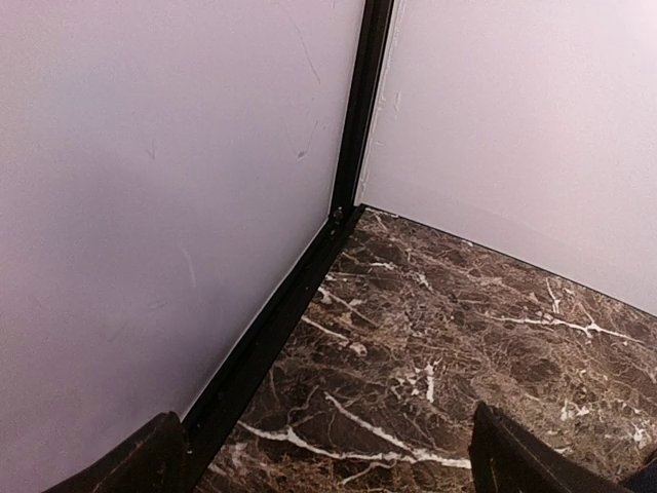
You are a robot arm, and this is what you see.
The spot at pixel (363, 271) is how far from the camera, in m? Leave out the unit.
0.389

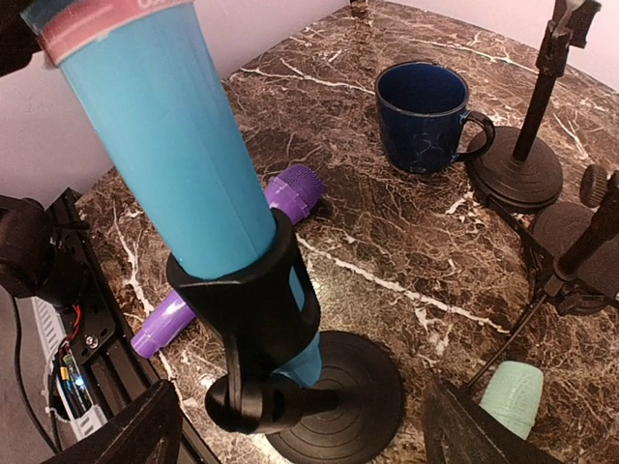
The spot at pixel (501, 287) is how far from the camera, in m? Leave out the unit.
0.246

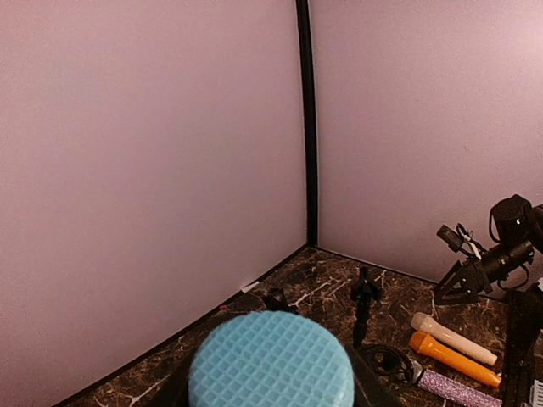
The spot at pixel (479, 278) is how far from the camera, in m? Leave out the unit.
0.375

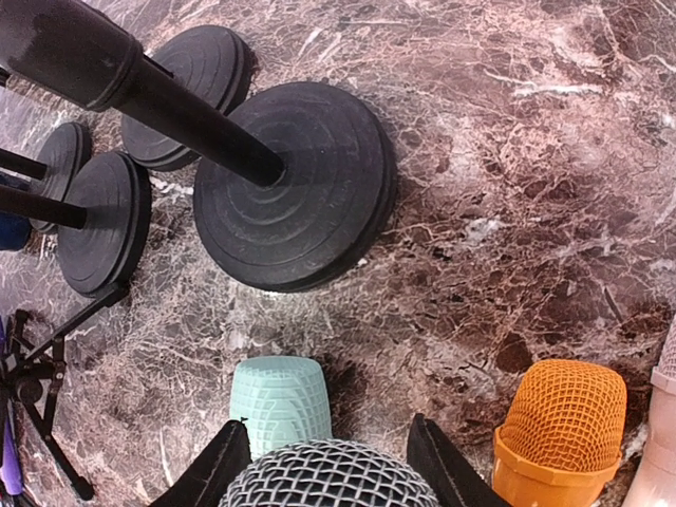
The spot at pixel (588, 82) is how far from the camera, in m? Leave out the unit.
0.131

